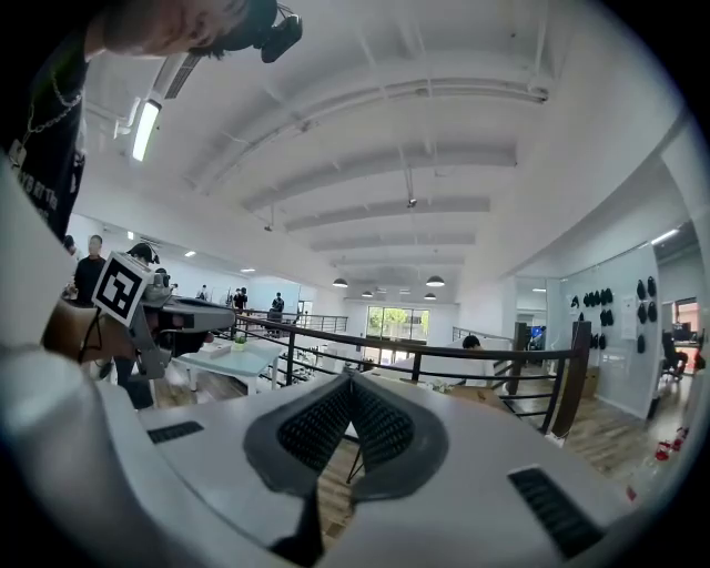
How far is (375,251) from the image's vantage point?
612.1 centimetres

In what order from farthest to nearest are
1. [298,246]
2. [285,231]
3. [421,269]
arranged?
[421,269] → [298,246] → [285,231]

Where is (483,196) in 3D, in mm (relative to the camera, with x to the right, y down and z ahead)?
(2687, -1940, 2752)

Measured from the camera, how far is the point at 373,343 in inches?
58.59

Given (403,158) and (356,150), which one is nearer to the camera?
(403,158)

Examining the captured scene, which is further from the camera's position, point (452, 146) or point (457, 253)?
point (457, 253)

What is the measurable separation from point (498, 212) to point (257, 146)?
14.140 feet

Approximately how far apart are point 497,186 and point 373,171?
241.9 cm

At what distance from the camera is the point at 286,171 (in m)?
2.665

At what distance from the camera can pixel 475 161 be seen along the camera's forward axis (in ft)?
5.938

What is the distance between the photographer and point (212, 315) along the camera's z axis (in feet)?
0.637

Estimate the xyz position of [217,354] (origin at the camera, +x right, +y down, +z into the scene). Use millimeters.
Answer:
(-1143, 543, 1129)

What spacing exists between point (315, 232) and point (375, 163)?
3.349 metres

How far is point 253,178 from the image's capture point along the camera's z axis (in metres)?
2.730

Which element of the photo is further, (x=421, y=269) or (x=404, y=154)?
(x=421, y=269)

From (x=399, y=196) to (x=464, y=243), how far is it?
2.566 m

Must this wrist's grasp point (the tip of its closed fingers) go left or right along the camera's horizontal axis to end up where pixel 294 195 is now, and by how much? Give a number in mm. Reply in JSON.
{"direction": "left", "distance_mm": 1230}

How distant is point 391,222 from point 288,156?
3.003 metres

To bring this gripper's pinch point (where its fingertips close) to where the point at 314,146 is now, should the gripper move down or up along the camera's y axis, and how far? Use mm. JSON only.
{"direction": "up", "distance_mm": 2311}

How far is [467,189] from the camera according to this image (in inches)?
105.19

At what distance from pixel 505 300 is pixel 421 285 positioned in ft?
12.913

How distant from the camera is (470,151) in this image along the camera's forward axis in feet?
5.883

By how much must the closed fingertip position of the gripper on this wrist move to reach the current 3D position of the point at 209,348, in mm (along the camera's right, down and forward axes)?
(-1206, 442, 996)

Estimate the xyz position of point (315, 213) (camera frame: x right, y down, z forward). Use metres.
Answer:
(-1.070, -2.088, 4.325)

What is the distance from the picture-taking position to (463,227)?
4.031 meters

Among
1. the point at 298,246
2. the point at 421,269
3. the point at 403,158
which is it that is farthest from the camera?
the point at 421,269

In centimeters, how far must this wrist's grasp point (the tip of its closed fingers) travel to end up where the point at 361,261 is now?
677.7
